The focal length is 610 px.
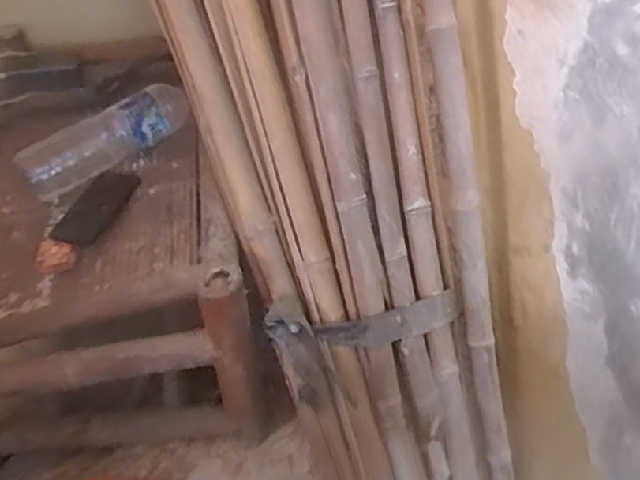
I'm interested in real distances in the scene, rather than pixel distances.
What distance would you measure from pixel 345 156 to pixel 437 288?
0.230 meters

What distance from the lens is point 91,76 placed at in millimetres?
1167

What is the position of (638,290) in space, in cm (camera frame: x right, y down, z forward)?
(31.4, 5.0, 60.3)

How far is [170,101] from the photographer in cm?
106.4

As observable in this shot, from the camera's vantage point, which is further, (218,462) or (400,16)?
(218,462)

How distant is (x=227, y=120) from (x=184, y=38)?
0.420ft

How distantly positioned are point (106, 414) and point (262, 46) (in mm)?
652

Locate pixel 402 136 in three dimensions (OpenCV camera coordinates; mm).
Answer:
(107, -134, 792)

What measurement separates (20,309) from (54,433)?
236mm

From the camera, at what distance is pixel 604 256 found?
2.094ft

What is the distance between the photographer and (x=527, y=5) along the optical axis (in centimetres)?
65.7

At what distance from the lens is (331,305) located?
811mm

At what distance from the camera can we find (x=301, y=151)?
775 millimetres

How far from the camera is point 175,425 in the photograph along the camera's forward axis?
40.85 inches

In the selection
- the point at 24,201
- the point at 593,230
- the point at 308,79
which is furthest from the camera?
the point at 24,201

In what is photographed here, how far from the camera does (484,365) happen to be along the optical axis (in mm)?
837

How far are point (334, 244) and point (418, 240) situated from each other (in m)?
0.116

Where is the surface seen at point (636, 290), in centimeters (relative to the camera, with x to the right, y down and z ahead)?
(31.3, 5.0, 60.4)

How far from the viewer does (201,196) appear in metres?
0.934

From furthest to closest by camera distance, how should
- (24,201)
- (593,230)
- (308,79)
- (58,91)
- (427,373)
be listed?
1. (58,91)
2. (24,201)
3. (427,373)
4. (308,79)
5. (593,230)

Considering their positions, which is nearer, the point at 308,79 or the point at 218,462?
the point at 308,79

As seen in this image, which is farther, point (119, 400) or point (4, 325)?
point (119, 400)

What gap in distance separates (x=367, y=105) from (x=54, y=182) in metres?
0.530
